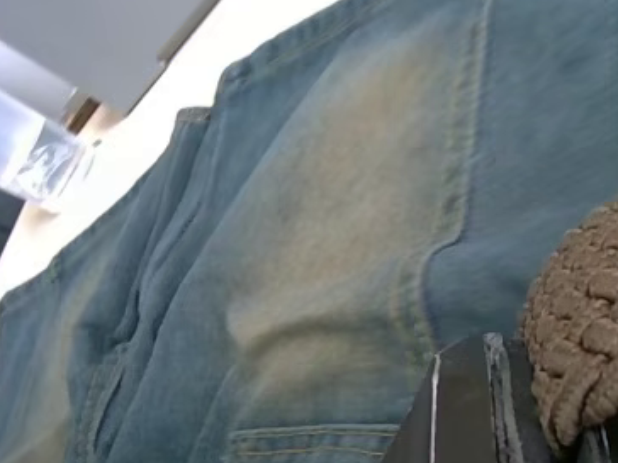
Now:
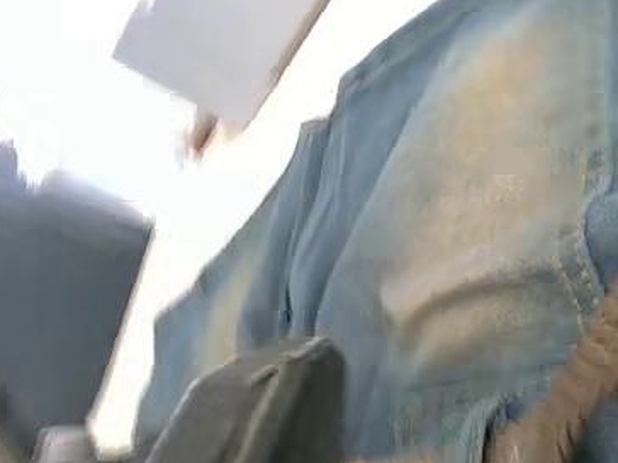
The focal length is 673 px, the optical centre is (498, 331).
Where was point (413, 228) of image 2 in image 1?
[268, 248]
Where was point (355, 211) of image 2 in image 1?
[215, 219]
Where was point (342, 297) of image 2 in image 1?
[186, 313]
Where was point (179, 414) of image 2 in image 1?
on the gripper
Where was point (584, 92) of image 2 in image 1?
[450, 132]
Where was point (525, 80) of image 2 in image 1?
[398, 108]
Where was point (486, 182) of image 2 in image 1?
[345, 210]
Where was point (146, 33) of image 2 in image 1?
out of view
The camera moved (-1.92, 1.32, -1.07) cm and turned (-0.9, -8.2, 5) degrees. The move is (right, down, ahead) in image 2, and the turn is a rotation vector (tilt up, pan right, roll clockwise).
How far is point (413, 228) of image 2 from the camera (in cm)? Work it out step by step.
Match in image 1: (268, 248)
Lens distortion: small
Without the rotation = (268, 248) rotated by (0.9, 8.2, -5) degrees = (364, 256)
Parallax in x = 364 - 413 = -49 px
Pixels from centre = 364 - 498 = -134 px
Depth = (focal length * move right - pixels from centre * move ahead) / parallax = (673 * (-1.92) - (-134) * (-1.07)) / (-49) = (-1292.16 - 143.38) / (-49) = -1435.54 / (-49) = 29.3 cm
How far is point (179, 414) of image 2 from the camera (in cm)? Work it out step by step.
Match in image 1: it moves with the camera, so can't triangulate
Depth ~ 7.0 cm
